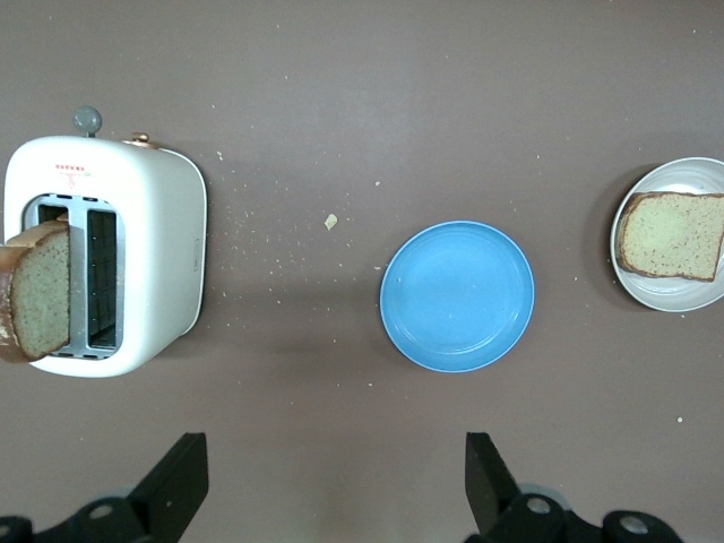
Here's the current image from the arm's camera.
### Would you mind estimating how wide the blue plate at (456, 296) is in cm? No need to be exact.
Around 20 cm.

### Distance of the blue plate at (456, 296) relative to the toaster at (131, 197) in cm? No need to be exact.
Around 39 cm.

